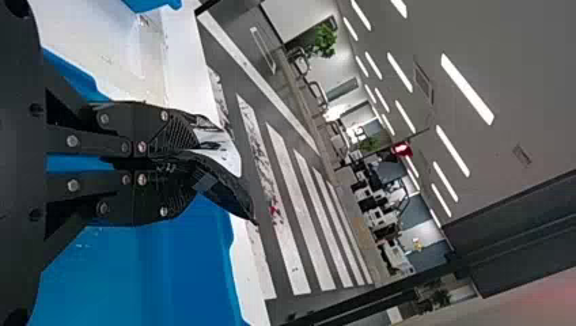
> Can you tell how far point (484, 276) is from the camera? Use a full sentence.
Relative to the camera, point (484, 276) sits at a depth of 49.8 in.
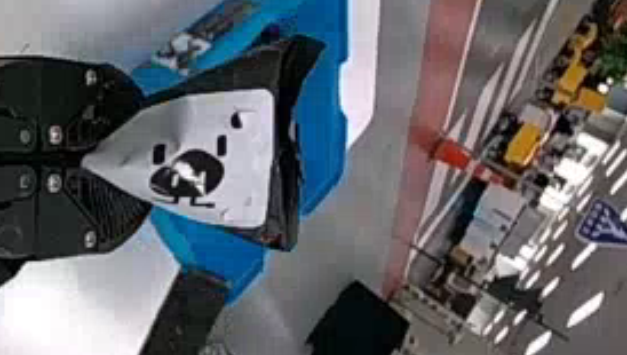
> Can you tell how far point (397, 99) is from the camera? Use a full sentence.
Relative to the camera, point (397, 99) sits at a depth of 133.1 in.
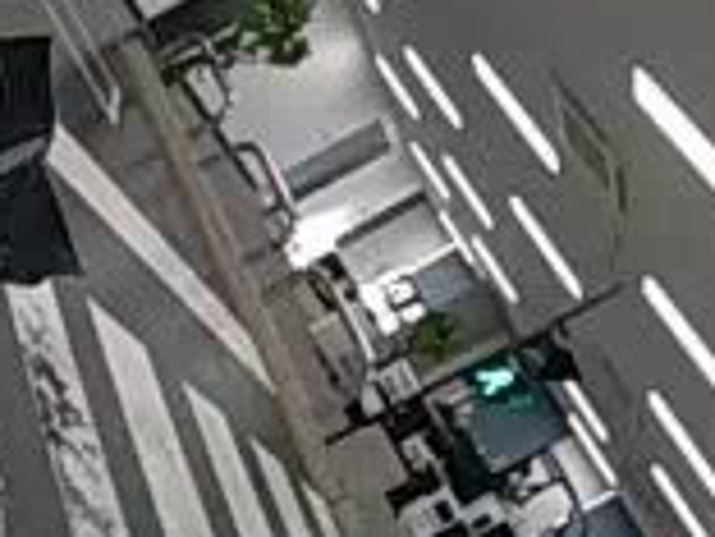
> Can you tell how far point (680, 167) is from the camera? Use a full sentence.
Relative to the camera, point (680, 167) sits at a depth of 200.8 in.
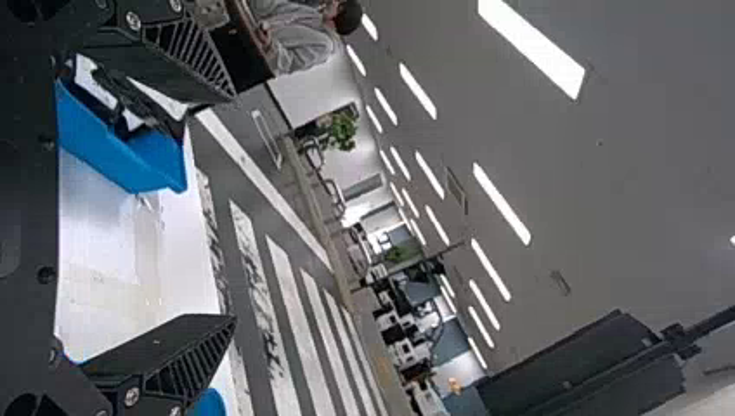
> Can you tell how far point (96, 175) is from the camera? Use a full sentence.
Relative to the camera, point (96, 175) sits at a depth of 20.4 in.
